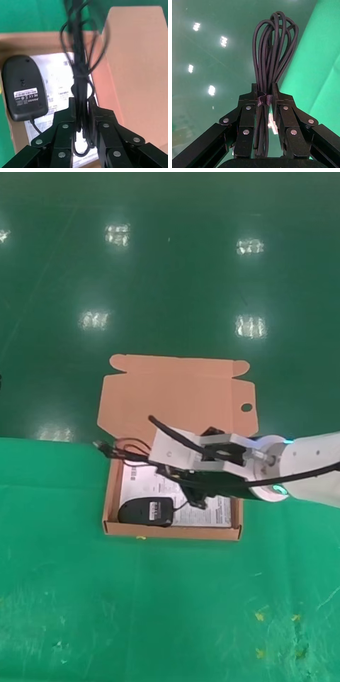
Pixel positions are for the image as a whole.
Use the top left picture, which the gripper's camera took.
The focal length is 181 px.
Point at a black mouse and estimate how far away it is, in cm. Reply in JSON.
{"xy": [24, 88], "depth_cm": 26.5}
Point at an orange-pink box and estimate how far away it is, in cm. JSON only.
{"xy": [31, 37], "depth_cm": 27.6}
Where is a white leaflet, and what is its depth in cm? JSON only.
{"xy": [60, 78], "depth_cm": 33.3}
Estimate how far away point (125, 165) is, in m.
0.081
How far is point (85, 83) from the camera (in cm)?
13.9
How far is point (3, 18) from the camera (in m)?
0.308
